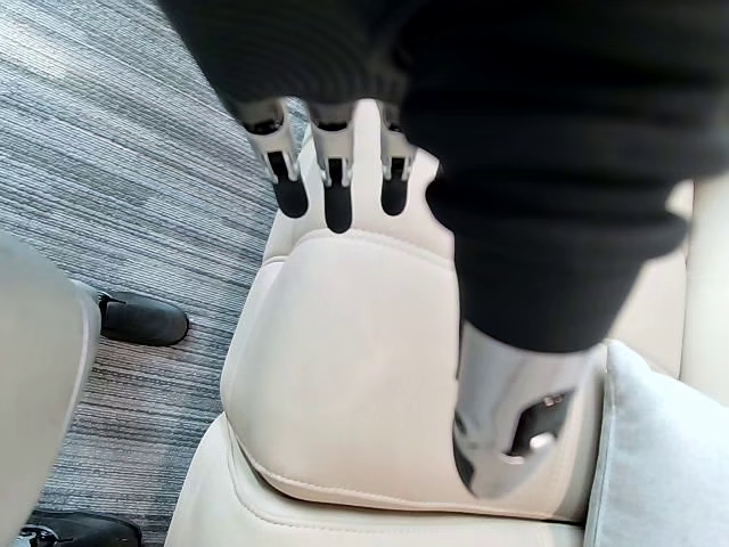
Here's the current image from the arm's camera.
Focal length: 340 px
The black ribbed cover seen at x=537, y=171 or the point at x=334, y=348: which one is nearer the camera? black ribbed cover seen at x=537, y=171
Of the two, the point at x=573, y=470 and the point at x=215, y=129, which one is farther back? point at x=215, y=129
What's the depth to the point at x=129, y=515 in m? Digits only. 0.484
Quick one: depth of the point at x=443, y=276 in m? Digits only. 0.283
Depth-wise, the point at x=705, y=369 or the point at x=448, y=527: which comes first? point at x=448, y=527
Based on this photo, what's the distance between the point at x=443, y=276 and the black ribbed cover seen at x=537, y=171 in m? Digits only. 0.238
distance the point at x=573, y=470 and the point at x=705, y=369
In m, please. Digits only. 0.322
